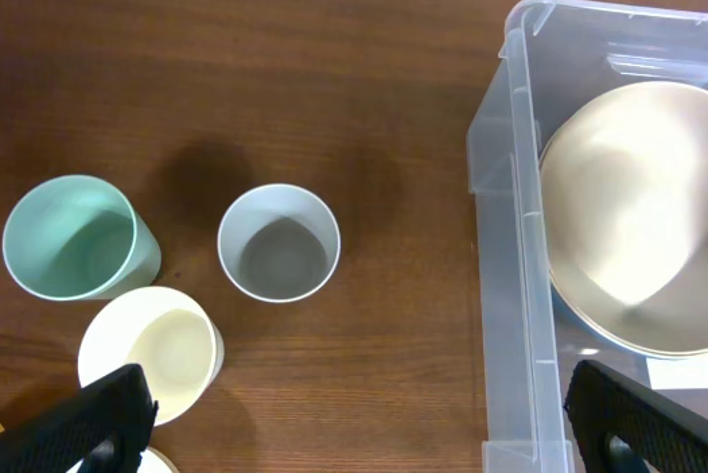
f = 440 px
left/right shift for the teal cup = Left: 21.5 cm.
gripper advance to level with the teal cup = 21.9 cm.
